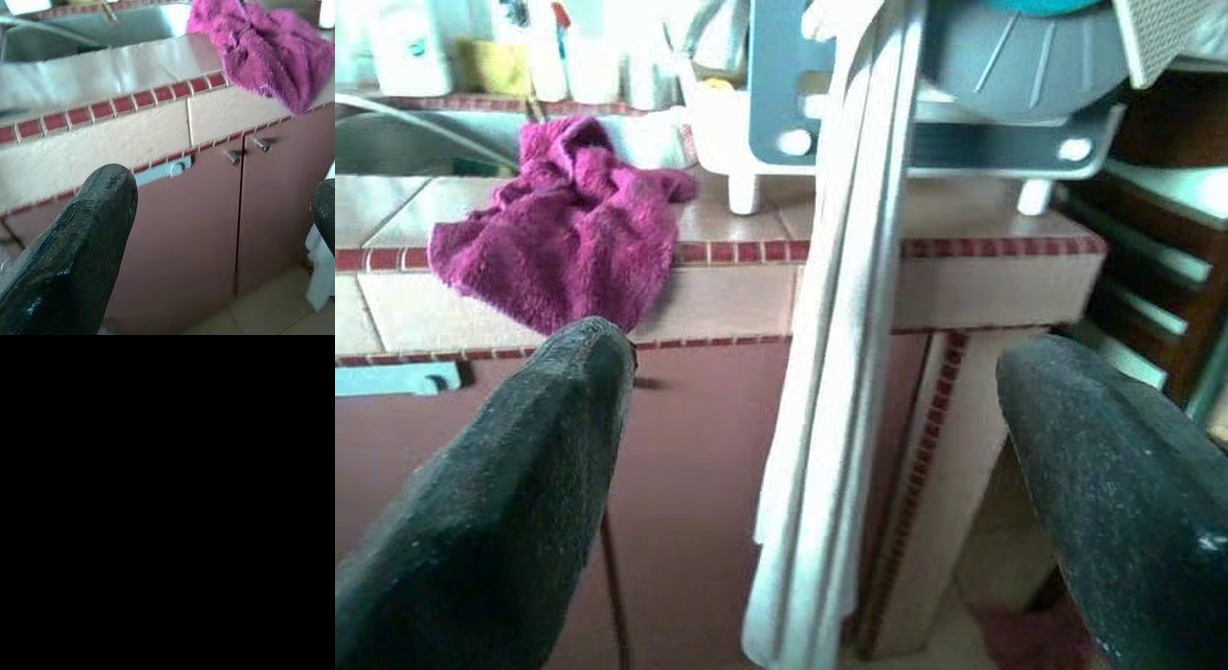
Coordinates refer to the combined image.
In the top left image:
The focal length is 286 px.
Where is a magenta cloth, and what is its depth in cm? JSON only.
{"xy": [267, 49], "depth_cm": 30.2}
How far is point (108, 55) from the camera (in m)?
0.355
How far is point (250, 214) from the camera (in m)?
0.591
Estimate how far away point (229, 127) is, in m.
0.333
